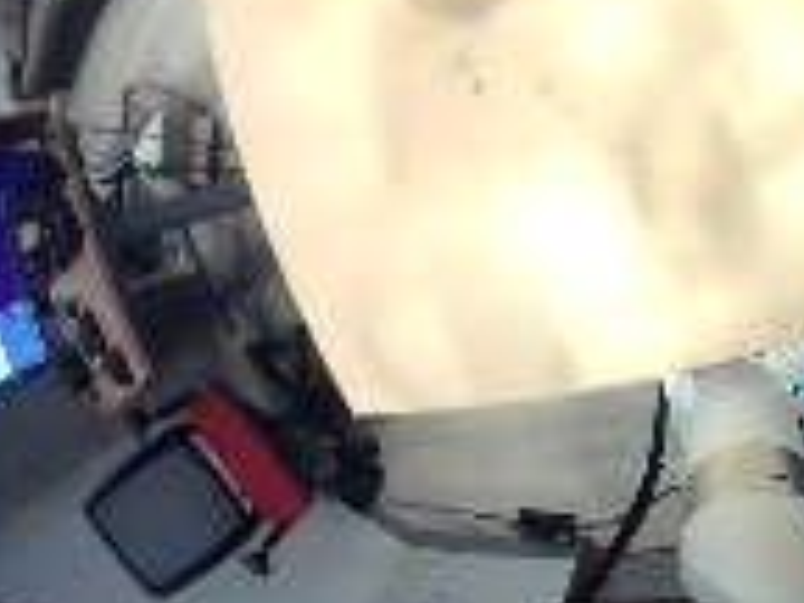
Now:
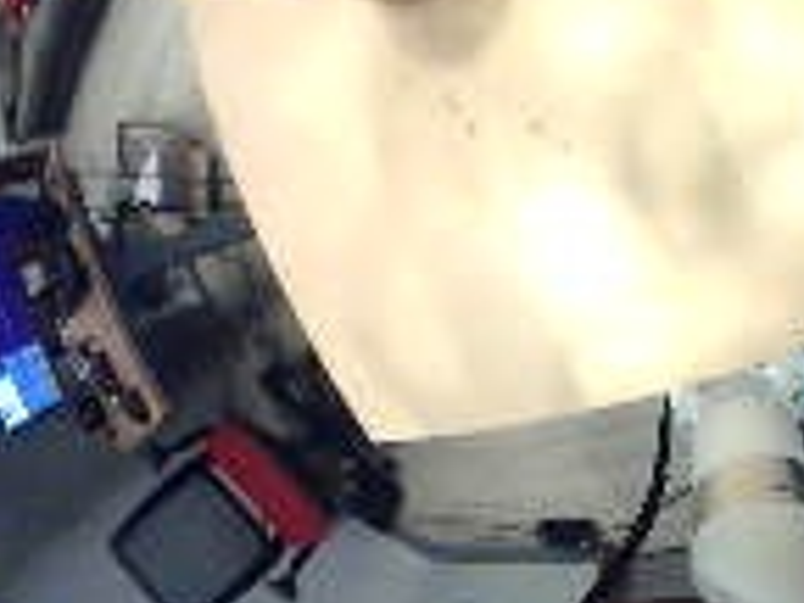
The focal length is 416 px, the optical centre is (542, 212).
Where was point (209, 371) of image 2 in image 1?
[196, 339]
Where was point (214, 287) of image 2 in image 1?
[208, 255]
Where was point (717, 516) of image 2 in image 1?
[711, 505]
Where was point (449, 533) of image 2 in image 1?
[429, 519]
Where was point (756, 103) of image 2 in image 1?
[771, 81]
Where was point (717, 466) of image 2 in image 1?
[714, 451]
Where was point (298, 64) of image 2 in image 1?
[311, 19]
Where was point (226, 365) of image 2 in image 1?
[213, 334]
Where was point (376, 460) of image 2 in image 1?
[359, 440]
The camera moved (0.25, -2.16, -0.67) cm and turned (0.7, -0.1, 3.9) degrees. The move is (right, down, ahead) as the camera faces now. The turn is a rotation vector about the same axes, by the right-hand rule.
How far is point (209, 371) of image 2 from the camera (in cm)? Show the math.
In image 1: (196, 339)
Lens distortion: too large to triangulate
Estimated depth ≈ 151.5 cm
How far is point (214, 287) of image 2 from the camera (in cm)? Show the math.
In image 1: (208, 255)
Lens distortion: too large to triangulate
Estimated depth ≈ 154.6 cm
